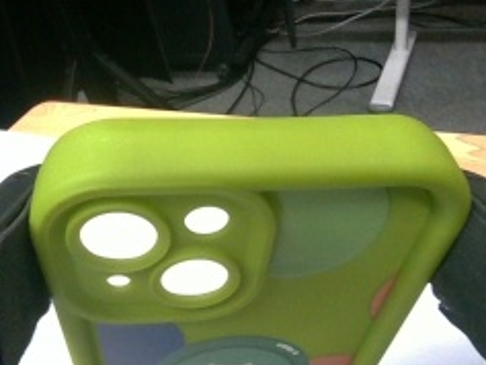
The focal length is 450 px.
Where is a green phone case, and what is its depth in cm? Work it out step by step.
Pixel: (245, 238)
Endpoints: (42, 267), (440, 260)
Span in the image = √((440 − 42)² + (267 − 260)²) = 398 px
Actual span ≈ 7.1 cm
Distance from the camera = focal length × actual span ÷ span in the image = 450 × 7.1 ÷ 398 = 8.0 cm
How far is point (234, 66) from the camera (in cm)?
176.7
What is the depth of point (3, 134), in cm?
57.7
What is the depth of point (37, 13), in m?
1.467
